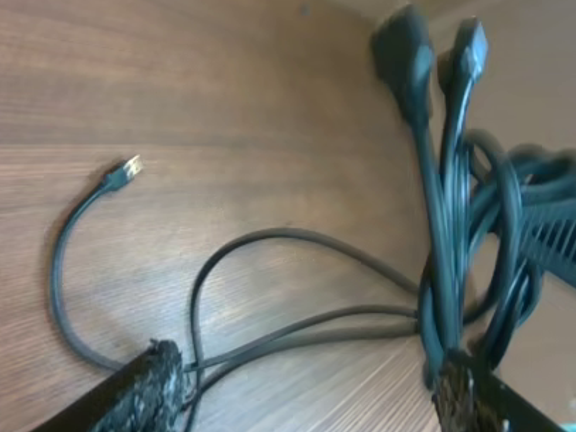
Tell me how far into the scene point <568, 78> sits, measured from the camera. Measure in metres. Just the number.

0.731

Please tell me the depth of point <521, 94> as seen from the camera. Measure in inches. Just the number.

30.6

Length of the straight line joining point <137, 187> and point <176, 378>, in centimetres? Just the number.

27.2

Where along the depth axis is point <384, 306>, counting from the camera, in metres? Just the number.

0.579

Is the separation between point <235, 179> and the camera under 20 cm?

No.

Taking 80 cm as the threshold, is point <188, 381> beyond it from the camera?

No.

